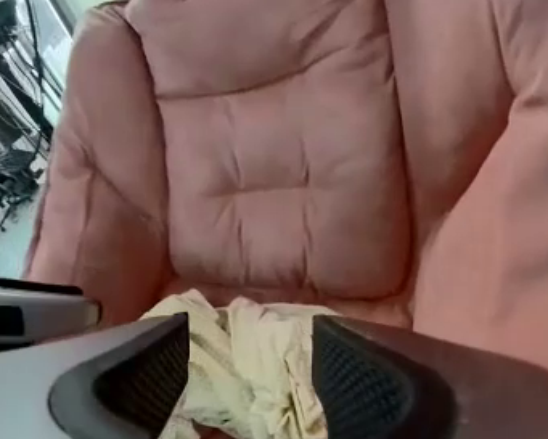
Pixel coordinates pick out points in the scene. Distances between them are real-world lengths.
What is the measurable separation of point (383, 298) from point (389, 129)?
0.632 feet

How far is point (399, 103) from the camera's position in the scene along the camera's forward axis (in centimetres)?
22.8

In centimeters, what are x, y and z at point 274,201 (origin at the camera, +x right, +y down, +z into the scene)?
(0.0, -2.4, 32.9)

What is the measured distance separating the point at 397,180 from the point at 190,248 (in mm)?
303

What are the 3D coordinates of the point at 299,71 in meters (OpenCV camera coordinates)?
(0.035, -0.177, 0.263)

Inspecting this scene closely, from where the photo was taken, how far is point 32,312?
10.9cm

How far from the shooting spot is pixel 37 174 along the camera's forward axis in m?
2.410

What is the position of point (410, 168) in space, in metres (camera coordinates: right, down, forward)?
(0.141, -0.050, 0.234)

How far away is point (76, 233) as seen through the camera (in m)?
0.277

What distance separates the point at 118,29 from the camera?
27.5 centimetres

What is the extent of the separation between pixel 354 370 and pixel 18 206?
13.985 feet

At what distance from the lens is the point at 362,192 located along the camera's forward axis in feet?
0.853

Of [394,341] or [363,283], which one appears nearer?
[394,341]

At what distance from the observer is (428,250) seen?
0.725 ft

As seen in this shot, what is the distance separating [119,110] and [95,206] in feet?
0.510

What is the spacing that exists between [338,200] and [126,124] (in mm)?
328

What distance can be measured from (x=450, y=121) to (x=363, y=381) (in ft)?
0.669

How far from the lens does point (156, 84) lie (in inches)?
12.46

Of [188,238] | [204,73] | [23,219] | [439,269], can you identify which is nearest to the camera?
[439,269]

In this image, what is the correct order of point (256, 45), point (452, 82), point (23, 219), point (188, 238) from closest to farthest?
point (452, 82) < point (256, 45) < point (188, 238) < point (23, 219)

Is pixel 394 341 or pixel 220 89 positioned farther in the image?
pixel 220 89

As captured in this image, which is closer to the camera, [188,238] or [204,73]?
[204,73]

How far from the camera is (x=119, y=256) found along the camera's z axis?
31.8cm
